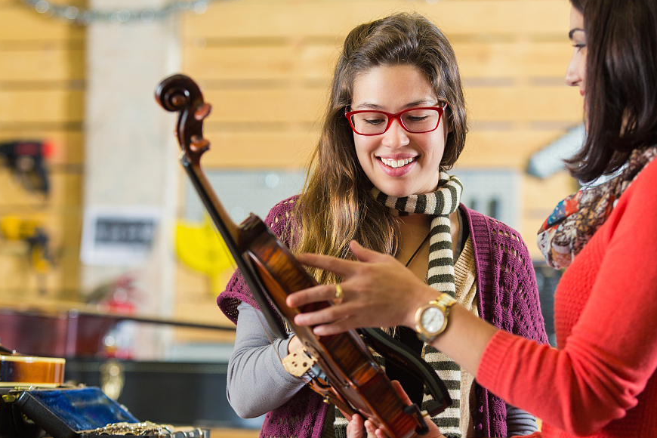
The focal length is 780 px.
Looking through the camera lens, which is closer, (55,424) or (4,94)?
(55,424)

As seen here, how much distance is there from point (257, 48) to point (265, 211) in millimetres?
877

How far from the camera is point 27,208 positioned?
14.2ft

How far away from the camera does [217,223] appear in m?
0.88

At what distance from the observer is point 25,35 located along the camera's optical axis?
14.3ft

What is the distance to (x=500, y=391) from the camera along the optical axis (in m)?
0.86

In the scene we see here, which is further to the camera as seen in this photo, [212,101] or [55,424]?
[212,101]

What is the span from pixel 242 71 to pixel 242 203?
709mm

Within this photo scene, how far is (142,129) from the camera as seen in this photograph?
160 inches

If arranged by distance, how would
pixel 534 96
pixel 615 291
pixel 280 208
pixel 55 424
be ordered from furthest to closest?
pixel 534 96 → pixel 280 208 → pixel 55 424 → pixel 615 291

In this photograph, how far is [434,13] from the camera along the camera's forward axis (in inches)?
158

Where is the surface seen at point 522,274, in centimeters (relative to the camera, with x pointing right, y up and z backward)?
(36, -10, -145)

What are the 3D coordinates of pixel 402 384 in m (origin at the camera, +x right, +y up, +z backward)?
(0.12, -0.27, -1.28)

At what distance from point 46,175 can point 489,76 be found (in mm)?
2430

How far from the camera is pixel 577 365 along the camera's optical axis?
828 millimetres

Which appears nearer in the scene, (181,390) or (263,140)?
(181,390)

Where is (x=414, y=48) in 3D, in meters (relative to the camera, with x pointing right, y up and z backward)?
(0.15, 0.30, -1.37)

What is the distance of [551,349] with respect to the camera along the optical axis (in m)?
0.86

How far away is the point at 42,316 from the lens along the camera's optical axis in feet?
9.31

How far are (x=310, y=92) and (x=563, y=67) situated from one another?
4.24ft

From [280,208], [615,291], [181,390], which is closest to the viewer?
[615,291]

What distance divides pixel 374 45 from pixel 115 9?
3.13 m

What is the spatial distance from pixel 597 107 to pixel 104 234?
3.52 metres
